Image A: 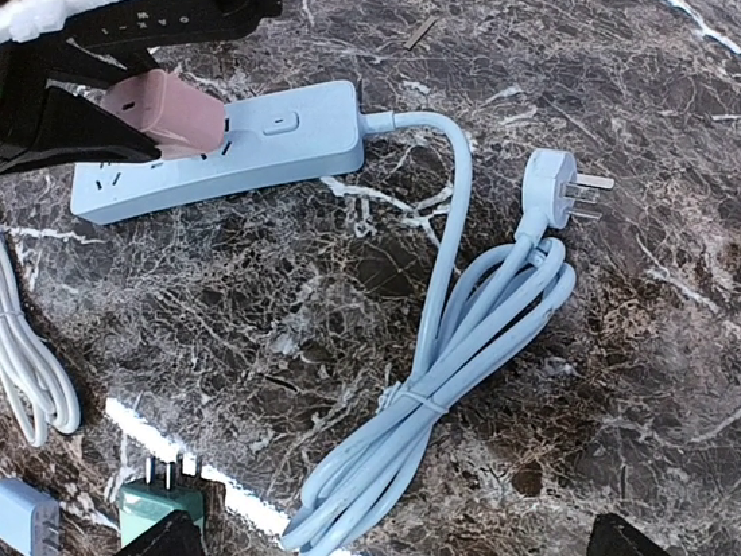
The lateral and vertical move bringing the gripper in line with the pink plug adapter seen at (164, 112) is ninety-two millimetres to the left and ninety-one millimetres up.
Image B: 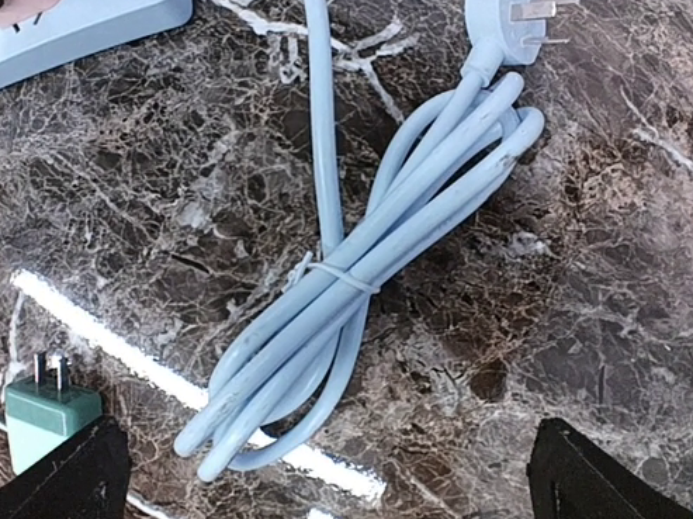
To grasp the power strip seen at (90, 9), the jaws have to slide left.
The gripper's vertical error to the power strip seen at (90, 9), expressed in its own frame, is eighty-eight millimetres up.
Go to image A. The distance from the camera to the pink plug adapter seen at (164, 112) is one hundred fifty-six millimetres.
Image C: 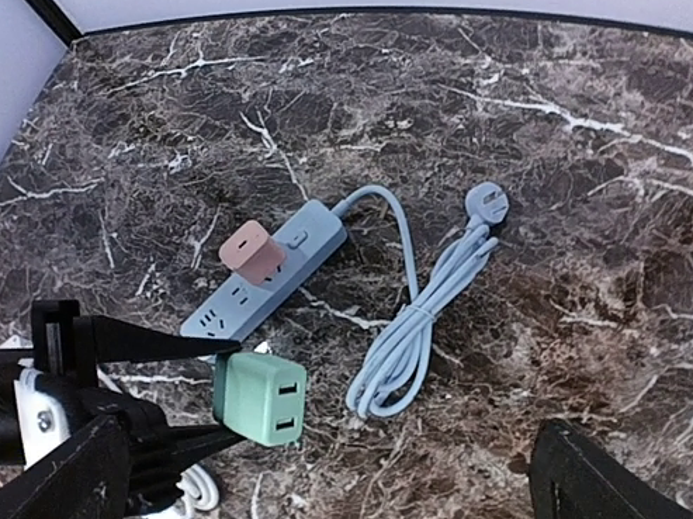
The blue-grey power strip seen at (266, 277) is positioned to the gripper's left.
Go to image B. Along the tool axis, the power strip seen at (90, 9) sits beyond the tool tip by one hundred twenty-seven millimetres.
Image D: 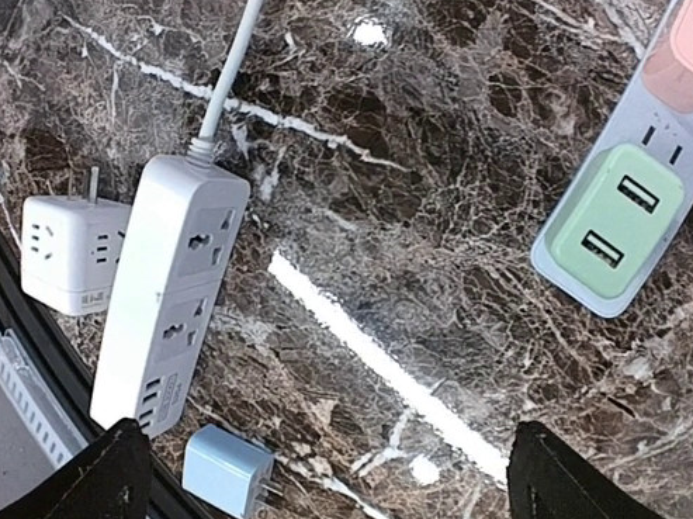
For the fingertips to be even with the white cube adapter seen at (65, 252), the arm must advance one hundred twenty-seven millimetres.
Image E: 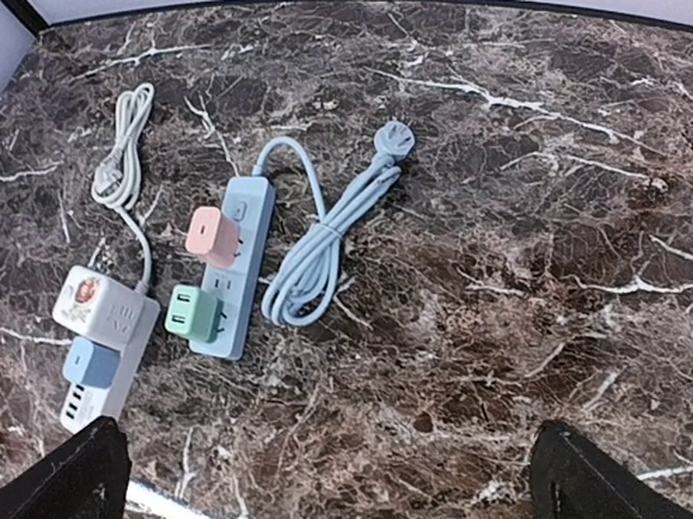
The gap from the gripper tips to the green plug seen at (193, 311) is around two hundred ninety-six millimetres.
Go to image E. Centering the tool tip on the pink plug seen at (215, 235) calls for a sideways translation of ninety-seven millimetres to the left.
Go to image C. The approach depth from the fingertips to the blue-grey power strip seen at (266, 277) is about two hundred eighty-two millimetres.
